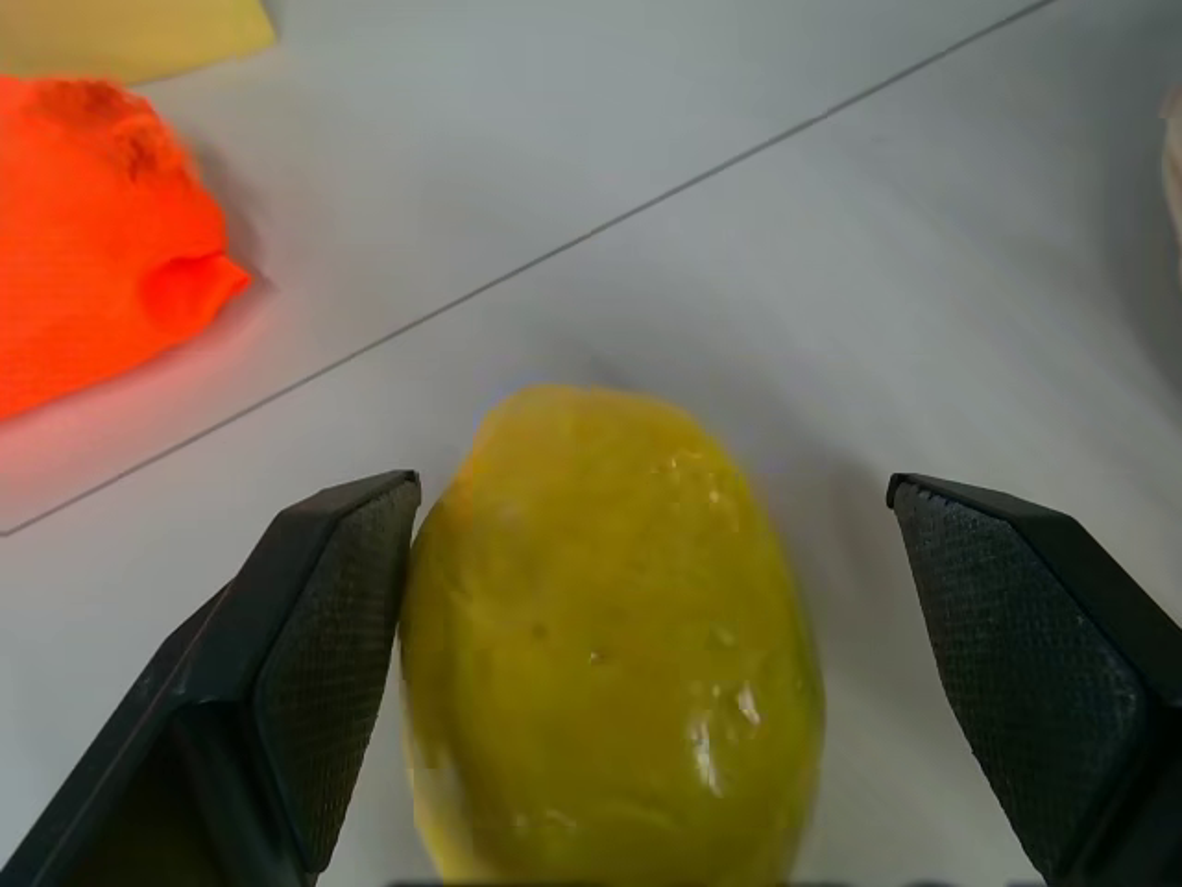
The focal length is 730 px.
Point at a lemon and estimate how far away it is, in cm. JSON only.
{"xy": [614, 701], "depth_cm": 6.9}
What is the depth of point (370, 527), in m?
0.079
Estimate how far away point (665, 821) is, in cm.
6.5
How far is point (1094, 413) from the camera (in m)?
0.132
